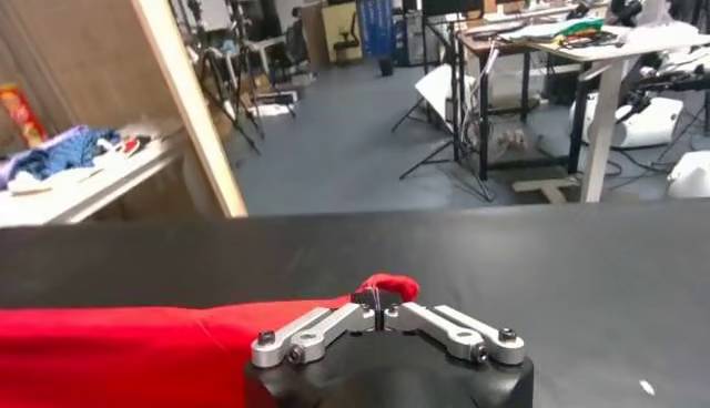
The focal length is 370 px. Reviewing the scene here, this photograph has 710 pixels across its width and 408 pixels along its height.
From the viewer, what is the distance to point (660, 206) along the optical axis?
1.367 ft

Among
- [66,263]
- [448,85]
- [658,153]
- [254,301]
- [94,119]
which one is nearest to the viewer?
[254,301]

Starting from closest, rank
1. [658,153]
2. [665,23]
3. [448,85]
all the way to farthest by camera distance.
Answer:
[665,23] → [658,153] → [448,85]

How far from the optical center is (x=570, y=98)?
3.20 meters

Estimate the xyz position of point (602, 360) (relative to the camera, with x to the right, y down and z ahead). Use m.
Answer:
(0.181, 0.113, 0.270)

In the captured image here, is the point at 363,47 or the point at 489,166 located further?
the point at 363,47

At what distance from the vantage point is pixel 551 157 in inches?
85.47

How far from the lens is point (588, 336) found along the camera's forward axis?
0.29 m

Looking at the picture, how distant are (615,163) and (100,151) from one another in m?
2.42

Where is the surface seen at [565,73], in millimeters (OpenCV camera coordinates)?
(1772, -1153, 3127)

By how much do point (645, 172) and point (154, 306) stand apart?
2.35m

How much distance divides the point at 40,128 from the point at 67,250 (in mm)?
1009

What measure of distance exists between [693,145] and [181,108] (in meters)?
2.62

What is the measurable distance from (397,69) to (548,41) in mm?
4592

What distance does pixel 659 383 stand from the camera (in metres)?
0.25

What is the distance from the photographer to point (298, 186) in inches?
100.22

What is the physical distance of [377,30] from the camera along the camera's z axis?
674.9 centimetres

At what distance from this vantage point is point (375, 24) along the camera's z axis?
6705mm

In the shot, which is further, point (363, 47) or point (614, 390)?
point (363, 47)

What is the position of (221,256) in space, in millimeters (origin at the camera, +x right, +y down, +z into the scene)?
(-177, 62, 474)

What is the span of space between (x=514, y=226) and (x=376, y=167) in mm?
2184

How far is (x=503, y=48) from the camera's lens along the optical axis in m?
1.73

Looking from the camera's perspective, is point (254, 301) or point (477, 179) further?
point (477, 179)
